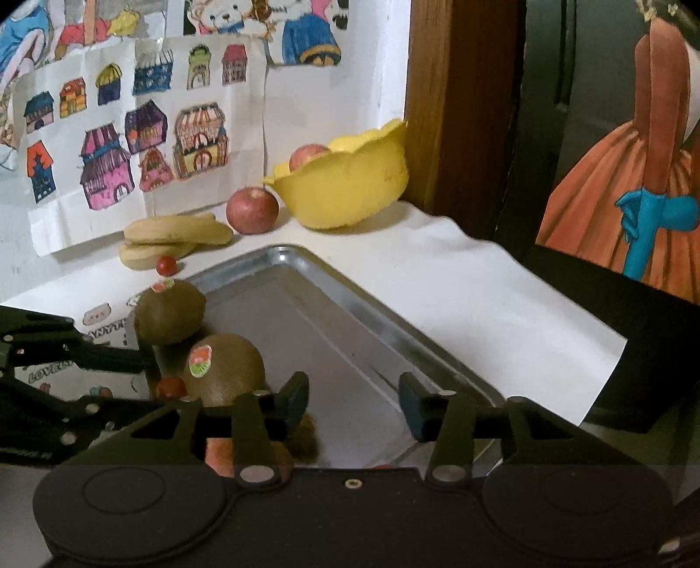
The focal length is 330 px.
Prompt: Need to know the nearer one: the spot at pixel [138, 228] or the spot at pixel [356, 36].
Response: the spot at pixel [138, 228]

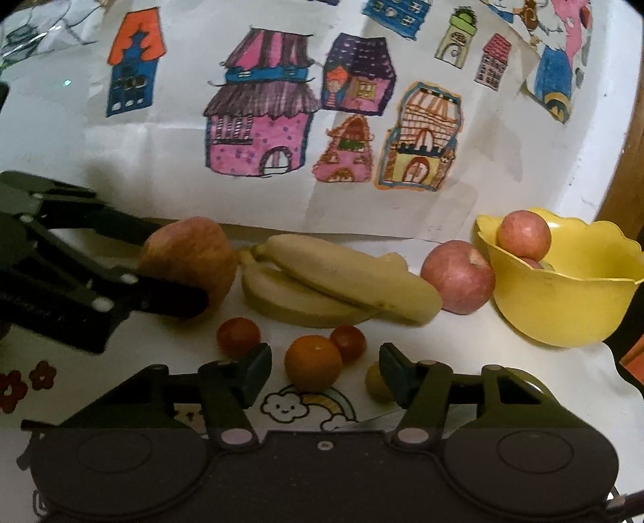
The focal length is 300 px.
Prompt: Need to know the nearer one: the spot at pixel [382, 334] or the spot at pixel [275, 357].
Response: the spot at pixel [275, 357]

